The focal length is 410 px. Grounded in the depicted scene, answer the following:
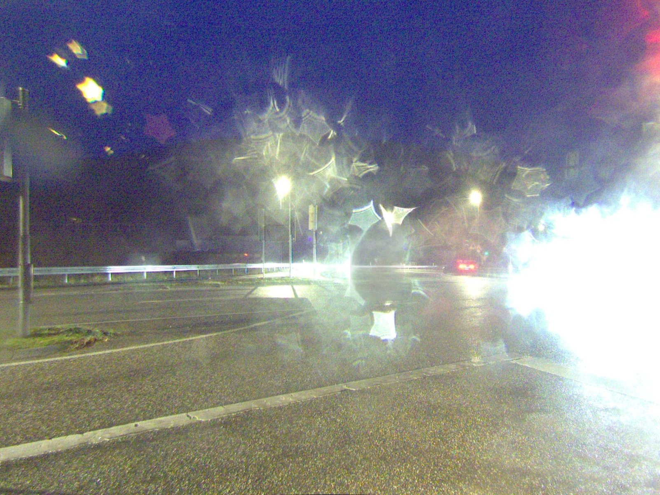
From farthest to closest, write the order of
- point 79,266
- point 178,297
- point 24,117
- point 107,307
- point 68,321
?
point 79,266
point 178,297
point 107,307
point 68,321
point 24,117

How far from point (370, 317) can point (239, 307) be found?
3198mm

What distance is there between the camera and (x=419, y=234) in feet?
82.1

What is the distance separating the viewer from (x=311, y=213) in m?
19.0

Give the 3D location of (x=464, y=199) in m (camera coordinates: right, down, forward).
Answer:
(11.40, -3.90, 34.46)

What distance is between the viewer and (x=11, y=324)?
6.85m

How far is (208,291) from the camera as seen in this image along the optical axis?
12659 mm

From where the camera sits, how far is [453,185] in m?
34.7

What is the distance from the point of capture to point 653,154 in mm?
16755

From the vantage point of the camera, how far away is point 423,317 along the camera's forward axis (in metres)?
8.74

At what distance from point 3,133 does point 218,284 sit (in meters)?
10.1

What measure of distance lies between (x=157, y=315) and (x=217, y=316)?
1198 mm

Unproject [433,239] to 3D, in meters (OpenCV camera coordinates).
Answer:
(9.05, -0.67, 35.34)

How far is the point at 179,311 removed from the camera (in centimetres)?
906

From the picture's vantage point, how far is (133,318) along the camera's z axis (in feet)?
26.2

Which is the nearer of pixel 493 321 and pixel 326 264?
pixel 493 321

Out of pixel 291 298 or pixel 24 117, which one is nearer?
pixel 24 117

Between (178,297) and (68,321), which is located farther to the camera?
(178,297)

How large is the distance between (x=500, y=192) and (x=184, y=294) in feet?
94.2

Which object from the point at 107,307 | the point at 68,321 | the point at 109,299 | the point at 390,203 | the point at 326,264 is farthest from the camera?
the point at 326,264

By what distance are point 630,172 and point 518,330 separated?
557 inches

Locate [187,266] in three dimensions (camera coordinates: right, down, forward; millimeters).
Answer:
(-8556, 1071, 24420)

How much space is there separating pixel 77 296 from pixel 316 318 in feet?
24.0
